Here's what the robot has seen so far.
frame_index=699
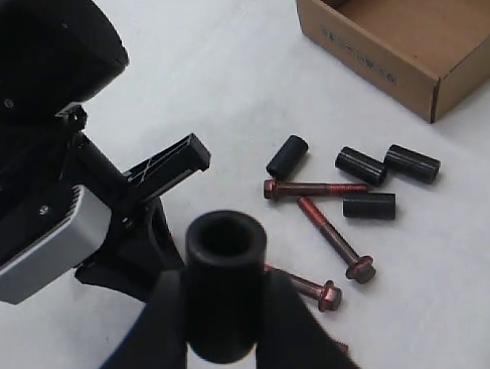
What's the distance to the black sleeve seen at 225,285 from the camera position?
approximately 10.1cm
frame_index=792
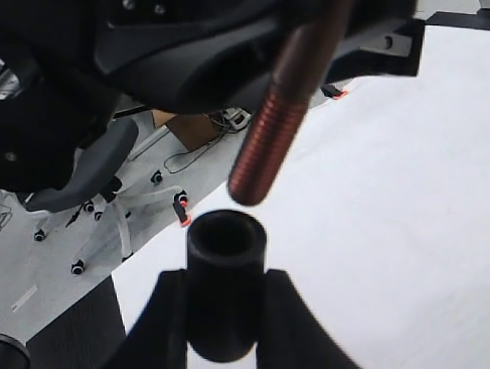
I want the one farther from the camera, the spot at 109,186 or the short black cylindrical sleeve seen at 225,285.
the spot at 109,186
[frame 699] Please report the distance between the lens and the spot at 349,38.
approximately 38.7cm
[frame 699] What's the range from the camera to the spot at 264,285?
approximately 10.9cm
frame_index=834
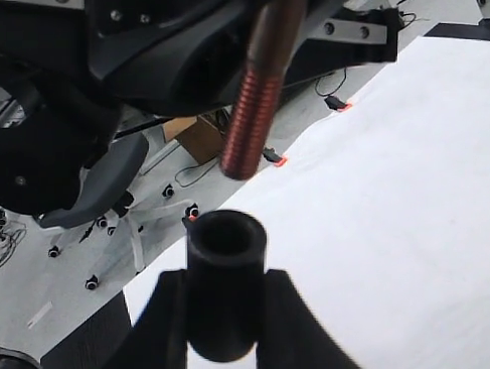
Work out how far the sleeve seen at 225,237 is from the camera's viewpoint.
approximately 11.4cm
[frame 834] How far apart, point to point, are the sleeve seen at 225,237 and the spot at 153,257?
approximately 236.6cm
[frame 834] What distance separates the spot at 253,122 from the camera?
approximately 10.9cm
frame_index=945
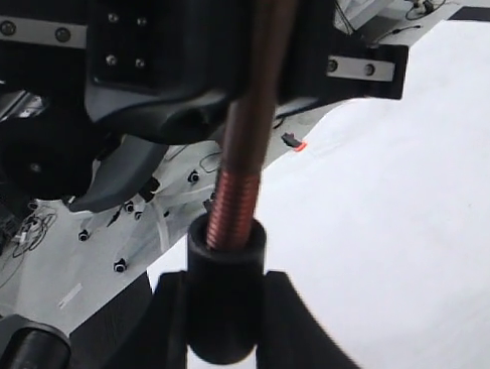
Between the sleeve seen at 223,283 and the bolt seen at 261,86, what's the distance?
approximately 4.0cm
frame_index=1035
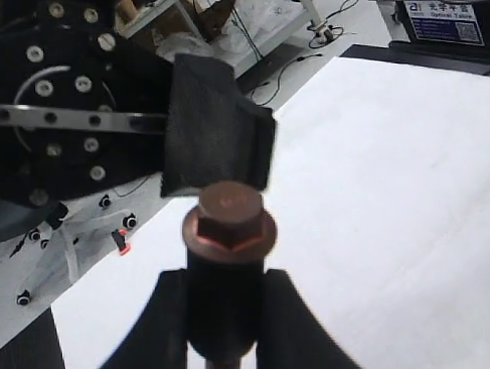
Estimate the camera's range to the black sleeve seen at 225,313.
approximately 10.6cm
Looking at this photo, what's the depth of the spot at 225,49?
approximately 278.2cm
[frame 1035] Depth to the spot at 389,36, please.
approximately 87.6cm
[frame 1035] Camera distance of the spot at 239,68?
approximately 264.9cm
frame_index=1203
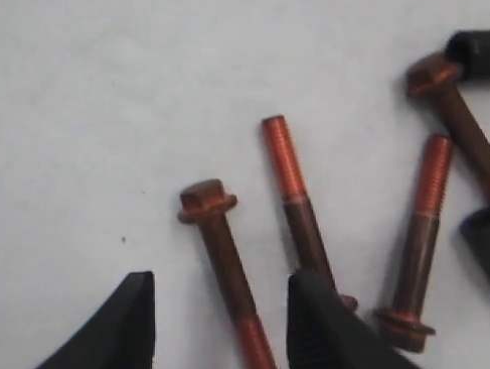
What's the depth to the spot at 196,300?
approximately 17.5cm
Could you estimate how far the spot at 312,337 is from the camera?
approximately 10.0cm
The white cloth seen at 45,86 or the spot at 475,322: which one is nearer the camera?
the white cloth seen at 45,86
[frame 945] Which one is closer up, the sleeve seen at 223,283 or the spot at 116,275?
the sleeve seen at 223,283
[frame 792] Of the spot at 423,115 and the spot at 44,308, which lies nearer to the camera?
the spot at 423,115
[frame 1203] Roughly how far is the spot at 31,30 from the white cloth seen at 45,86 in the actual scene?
approximately 1.9cm
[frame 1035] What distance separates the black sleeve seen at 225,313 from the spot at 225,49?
approximately 279.4cm
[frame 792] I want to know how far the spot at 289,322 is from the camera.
approximately 9.4cm
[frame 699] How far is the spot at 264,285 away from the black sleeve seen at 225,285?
approximately 1.1cm
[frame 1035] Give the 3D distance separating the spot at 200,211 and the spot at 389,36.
approximately 86.1cm
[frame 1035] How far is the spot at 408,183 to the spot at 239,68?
approximately 220.1cm
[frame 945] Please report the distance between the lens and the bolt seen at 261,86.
approximately 8.7cm
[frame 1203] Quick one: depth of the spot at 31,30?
approximately 15.8cm
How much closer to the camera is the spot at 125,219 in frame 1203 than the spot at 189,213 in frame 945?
243.3cm
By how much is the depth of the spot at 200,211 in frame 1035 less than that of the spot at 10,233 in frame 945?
382.1cm
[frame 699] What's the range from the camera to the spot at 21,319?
approximately 38.6cm
